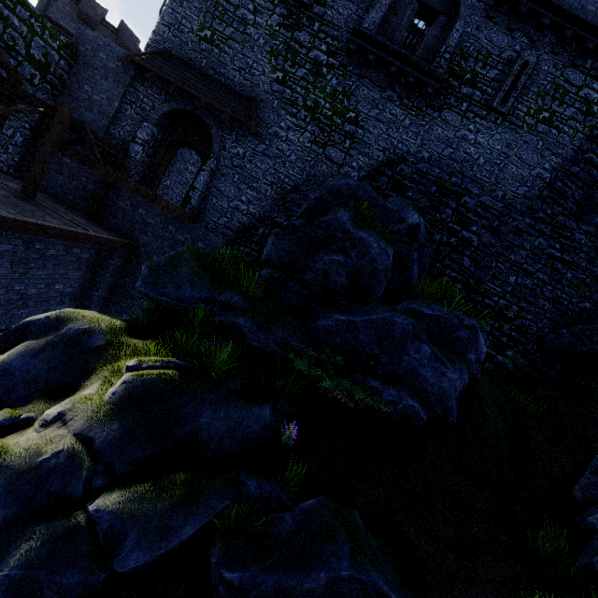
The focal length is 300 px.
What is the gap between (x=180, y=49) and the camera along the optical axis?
12.8m

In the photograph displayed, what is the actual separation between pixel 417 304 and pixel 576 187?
9.70m

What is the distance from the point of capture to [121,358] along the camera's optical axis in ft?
20.7

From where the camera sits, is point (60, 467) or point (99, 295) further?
point (99, 295)

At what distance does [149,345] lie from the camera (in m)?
6.72

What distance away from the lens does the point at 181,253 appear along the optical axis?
9.32 metres

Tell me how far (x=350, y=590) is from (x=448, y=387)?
15.9 feet

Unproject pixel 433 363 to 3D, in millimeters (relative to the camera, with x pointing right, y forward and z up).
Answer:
(3484, 7770, -1687)

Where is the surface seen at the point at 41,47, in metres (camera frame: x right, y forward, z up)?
(-9.94, 11.55, 9.72)

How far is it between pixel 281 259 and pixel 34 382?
268 inches

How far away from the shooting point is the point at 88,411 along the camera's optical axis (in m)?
5.11

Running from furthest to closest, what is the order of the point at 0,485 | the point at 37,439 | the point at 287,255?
the point at 287,255, the point at 37,439, the point at 0,485

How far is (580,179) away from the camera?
484 inches

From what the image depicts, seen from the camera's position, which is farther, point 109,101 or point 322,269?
point 109,101

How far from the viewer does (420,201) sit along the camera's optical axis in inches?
482

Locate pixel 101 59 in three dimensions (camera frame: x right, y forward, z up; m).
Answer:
(-8.46, 12.80, 10.26)

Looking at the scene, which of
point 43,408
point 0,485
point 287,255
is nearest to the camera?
point 0,485

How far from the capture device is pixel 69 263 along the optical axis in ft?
36.1

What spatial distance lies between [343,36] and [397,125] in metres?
4.29

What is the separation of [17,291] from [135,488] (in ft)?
28.4

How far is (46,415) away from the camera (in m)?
5.18

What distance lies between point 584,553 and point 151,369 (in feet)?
29.3
